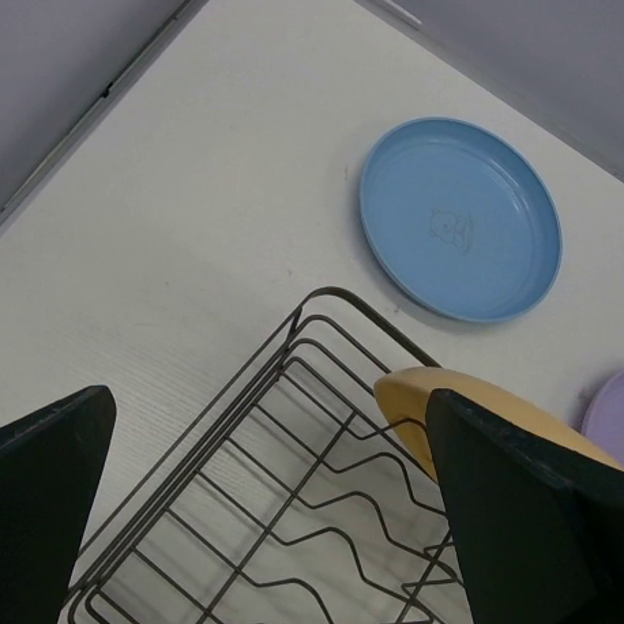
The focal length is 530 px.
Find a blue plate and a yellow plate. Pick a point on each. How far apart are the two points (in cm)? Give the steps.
Blue plate: at (461, 221), depth ≈ 48.9 cm
Yellow plate: at (402, 391), depth ≈ 28.9 cm
Offset across the image ≈ 16.6 cm
Depth offset = 48.9 - 28.9 = 20.0 cm
Straight-line distance = √(offset across the image² + depth offset²) = √(16.6² + 20.0²) = 26.0 cm
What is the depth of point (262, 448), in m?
0.385
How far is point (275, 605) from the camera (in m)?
0.356
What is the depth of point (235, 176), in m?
0.447
